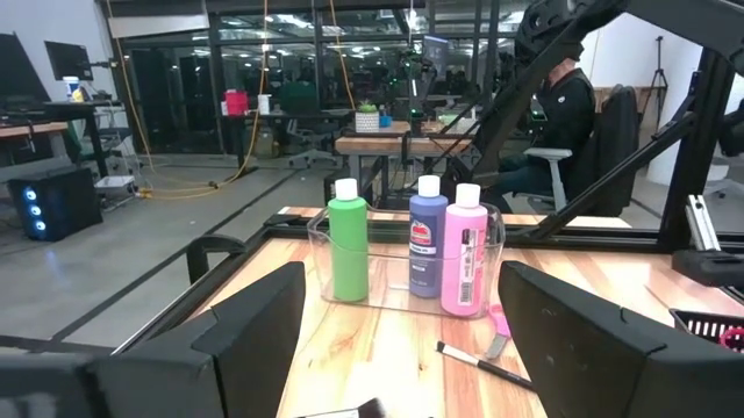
[INFO] the pink bottle @ (466,218) breadth: 5 centimeters
[INFO] the pink bottle @ (466,218) max extent: 17 centimeters
[INFO] the green bottle @ (347,207) grasp width: 4 centimeters
[INFO] depth reading for the blue bottle @ (430,203): 47 centimeters
[INFO] the green bottle @ (347,207) maximum length: 17 centimeters
